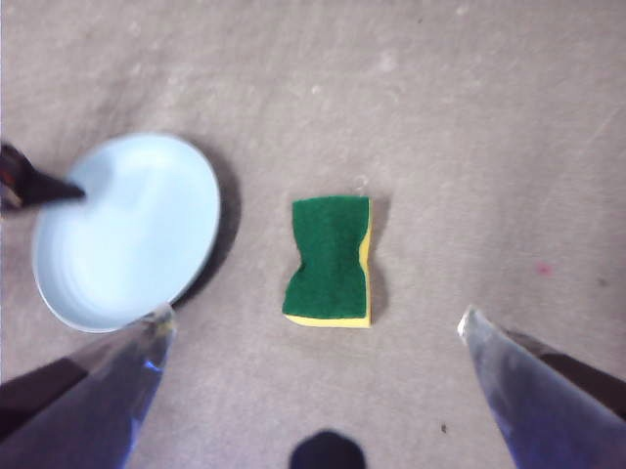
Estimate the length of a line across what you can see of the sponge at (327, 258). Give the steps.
Physical span ≈ 10.5 cm
Edge pixels: (326, 326), (328, 195)
Span in pixels = √((328 - 326)² + (326 - 195)²) = 131 px
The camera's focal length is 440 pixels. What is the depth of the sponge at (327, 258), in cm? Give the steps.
Depth = focal length × physical span / span in pixels = 440 × 10.5 / 131 = 35.3 cm
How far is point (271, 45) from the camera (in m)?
0.50
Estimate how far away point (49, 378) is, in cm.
8.6
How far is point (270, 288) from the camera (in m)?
0.39
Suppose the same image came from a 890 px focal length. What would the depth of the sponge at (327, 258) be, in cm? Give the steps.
Depth = focal length × physical span / span in pixels = 890 × 10.5 / 131 = 71.3 cm
